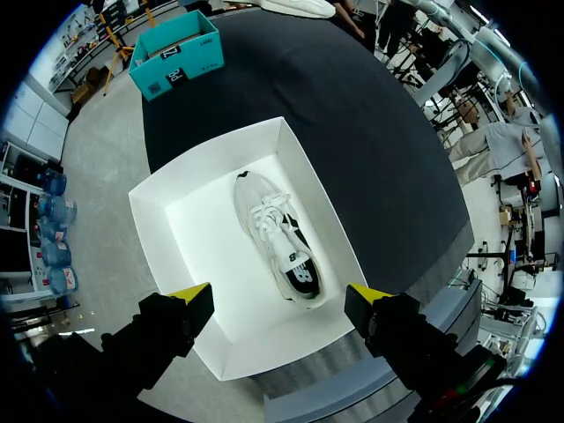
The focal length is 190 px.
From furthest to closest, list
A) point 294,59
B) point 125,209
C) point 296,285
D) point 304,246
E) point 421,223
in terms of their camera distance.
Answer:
1. point 125,209
2. point 294,59
3. point 421,223
4. point 296,285
5. point 304,246

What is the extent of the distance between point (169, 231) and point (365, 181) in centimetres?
48.8

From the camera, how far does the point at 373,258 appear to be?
41.6 centimetres

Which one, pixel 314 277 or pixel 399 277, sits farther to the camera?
pixel 399 277

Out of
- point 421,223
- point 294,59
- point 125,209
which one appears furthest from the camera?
point 125,209

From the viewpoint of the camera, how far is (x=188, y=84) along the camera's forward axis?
43.7 cm

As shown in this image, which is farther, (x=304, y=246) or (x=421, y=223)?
(x=421, y=223)

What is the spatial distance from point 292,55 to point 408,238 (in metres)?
0.714

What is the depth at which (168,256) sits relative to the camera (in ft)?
1.022

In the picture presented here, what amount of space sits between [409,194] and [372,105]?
1.025 feet

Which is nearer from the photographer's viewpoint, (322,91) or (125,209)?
(322,91)

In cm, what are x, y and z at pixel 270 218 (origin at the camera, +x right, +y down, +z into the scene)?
(-1.8, 0.4, 32.4)

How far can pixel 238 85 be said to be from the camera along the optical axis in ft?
1.467

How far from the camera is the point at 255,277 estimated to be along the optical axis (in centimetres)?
38.4

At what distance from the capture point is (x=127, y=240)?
3.495ft

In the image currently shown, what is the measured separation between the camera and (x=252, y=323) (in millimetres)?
368

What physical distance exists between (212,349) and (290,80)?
717 mm

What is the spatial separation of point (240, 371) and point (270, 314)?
156 millimetres

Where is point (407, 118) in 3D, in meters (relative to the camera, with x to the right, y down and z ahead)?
(0.466, -0.356, 0.495)

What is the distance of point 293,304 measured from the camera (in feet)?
1.257

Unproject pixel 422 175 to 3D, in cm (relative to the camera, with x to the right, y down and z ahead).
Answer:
(46.3, -13.0, 46.7)

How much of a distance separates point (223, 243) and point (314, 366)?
400mm

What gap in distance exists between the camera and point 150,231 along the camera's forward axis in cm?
27.9
